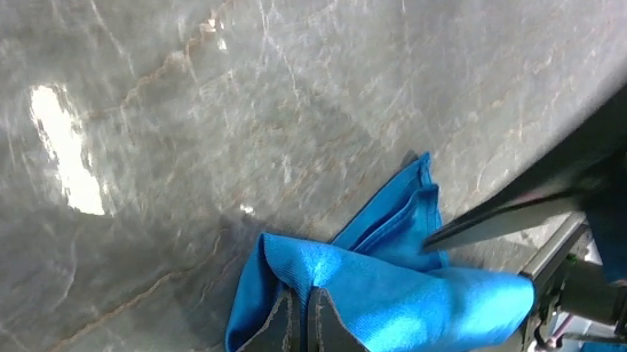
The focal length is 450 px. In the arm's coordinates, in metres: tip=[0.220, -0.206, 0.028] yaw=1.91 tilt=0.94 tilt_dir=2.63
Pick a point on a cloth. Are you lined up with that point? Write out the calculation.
Cloth: at (412, 308)
Where the gripper would land, going straight down: (269, 284)
Offset right in the image ≈ 0.063 m
Offset up in the image ≈ -0.025 m
Image right, in the arm's axes = (cos(yaw), sin(yaw)) = (cos(1.91), sin(1.91)) = (-0.333, 0.943)
Image up, in the arm's axes = (-sin(yaw), cos(yaw)) = (-0.943, -0.333)
Move = offset right · image right + offset up · image up = 0.063 · (-0.333, 0.943) + (-0.025) · (-0.943, -0.333) = (0.003, 0.068) m
New position = tip + move = (0.220, -0.206) + (0.003, 0.068) = (0.223, -0.138) m
Distance to move = √(0.003² + 0.068²) = 0.068 m
Lined up (within 0.02 m)? 0.068 ≥ 0.02, so no
